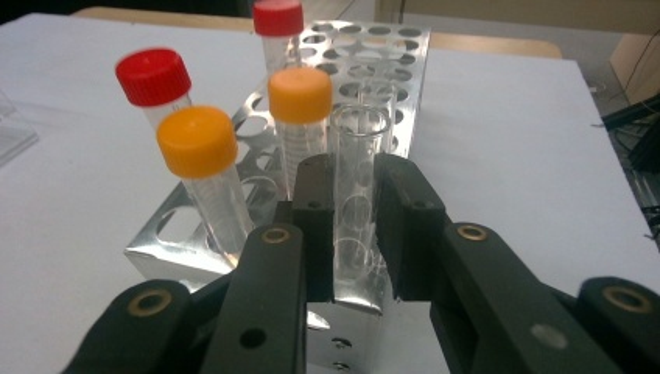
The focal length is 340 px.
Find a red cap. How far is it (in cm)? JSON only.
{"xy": [151, 74], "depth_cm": 10.4}
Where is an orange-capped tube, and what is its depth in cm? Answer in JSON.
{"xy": [195, 136], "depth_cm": 9.1}
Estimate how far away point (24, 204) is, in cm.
25.2
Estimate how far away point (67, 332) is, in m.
0.182
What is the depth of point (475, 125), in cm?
30.2
